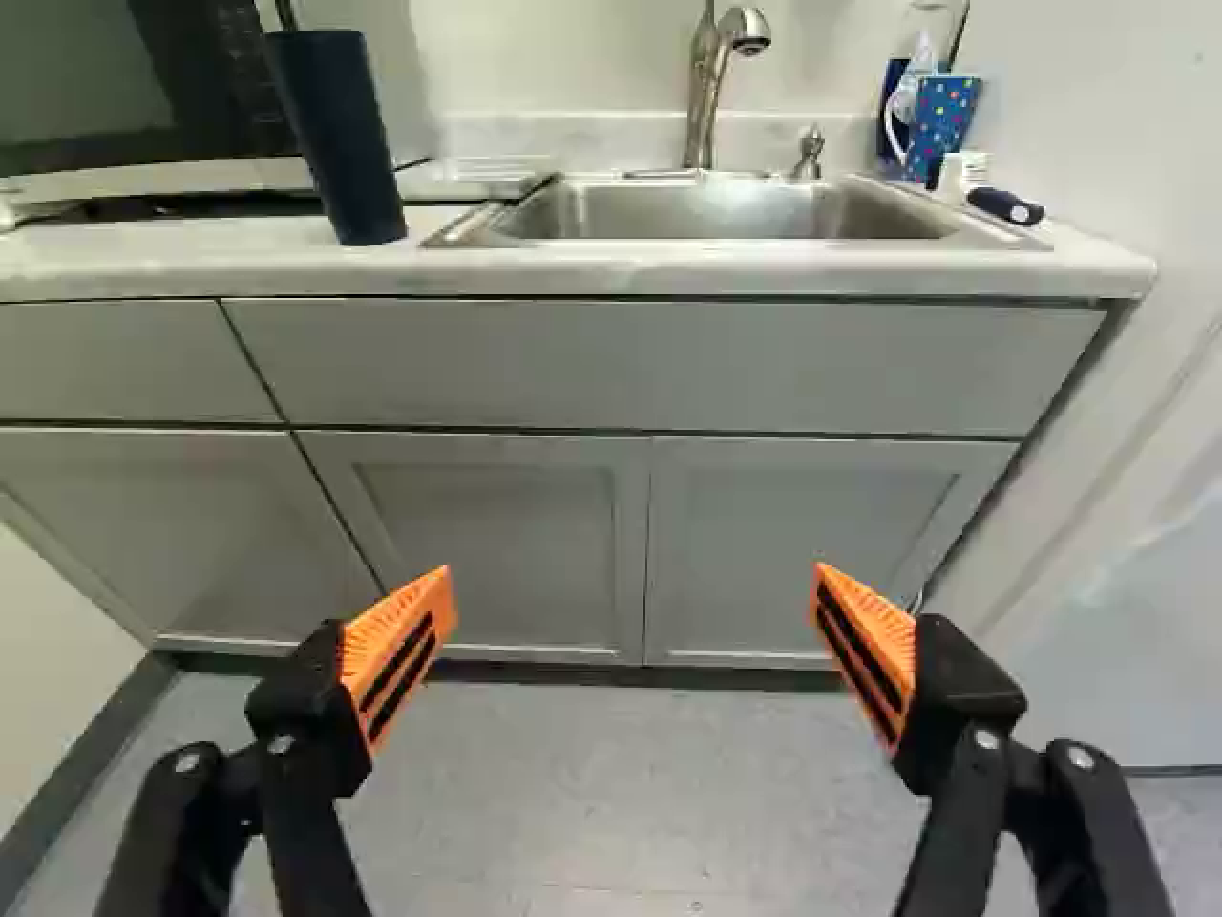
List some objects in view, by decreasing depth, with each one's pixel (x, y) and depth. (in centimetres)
- stainless steel sink: [571, 213], 80.0 cm
- gray cabinet: [228, 541], 71.5 cm
- gray cabinet: [543, 537], 68.1 cm
- blue polka dot mug: [946, 104], 66.5 cm
- gray cabinet: [737, 528], 64.5 cm
- silver faucet: [743, 31], 54.2 cm
- dark blue tumbler: [323, 79], 38.3 cm

